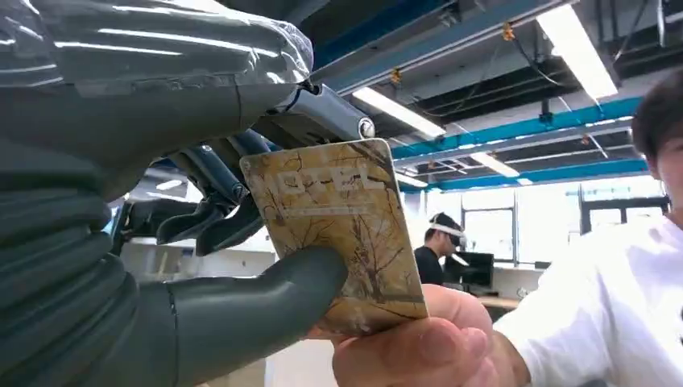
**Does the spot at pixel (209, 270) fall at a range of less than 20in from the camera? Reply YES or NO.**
NO

